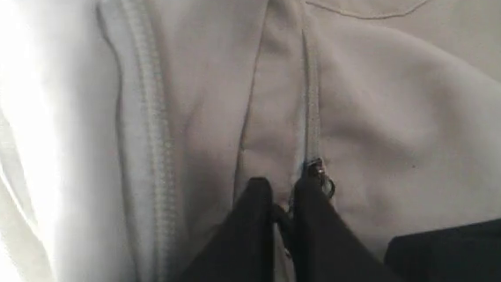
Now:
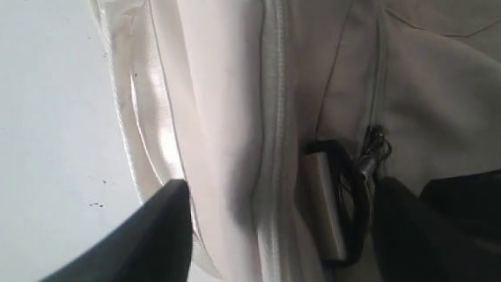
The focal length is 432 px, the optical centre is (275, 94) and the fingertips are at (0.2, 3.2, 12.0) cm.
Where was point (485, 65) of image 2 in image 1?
[429, 59]
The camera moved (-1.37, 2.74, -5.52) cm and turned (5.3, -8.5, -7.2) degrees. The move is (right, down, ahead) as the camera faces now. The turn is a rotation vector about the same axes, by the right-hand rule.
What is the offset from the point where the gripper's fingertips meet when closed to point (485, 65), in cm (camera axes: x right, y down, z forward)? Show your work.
In image 1: (429, 59)
Lens distortion: small
Corrected for the turn = (429, 59) rotated by (-5.3, 8.5, 7.2) degrees = (506, 123)
Shift in y = 123 - 65 = 58 px
Pixels from centre = 123 - 94 = 29 px
Depth = (focal length × move down - pixels from centre × move ahead) / shift = (432 × 2.74 - 29 × (-5.52)) / 58 = (1183.68 - (-160.08)) / 58 = 1343.76 / 58 = 23.2 cm
Right of the camera = (x - centre x) × depth / focal length = (485 - 275) × 23.2 / 432 = 11.3 cm
Down from the camera = (y - centre y) × depth / focal length = (65 - 94) × 23.2 / 432 = -1.6 cm
Offset = (right, down, depth) - fingertips = (11.3, -1.6, 23.2) - (0.2, 3.2, 12.0) = (11.1, -4.8, 11.2) cm
Between the fingers? no
